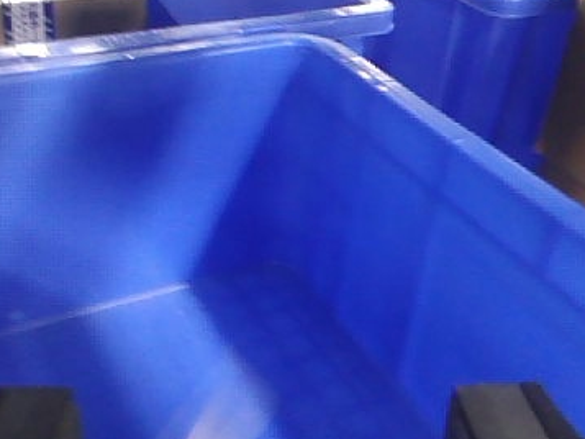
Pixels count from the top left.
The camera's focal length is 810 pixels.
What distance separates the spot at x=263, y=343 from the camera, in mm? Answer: The depth is 483 millimeters.
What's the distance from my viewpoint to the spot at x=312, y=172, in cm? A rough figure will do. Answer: About 50 centimeters from the camera.
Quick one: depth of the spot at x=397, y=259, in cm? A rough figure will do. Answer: It's about 44 centimeters away.
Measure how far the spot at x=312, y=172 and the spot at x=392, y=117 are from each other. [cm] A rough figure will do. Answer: Close to 9 centimeters.
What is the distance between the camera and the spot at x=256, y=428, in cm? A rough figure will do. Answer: Depth: 43 centimeters.
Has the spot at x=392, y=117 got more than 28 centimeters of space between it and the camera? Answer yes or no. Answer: Yes
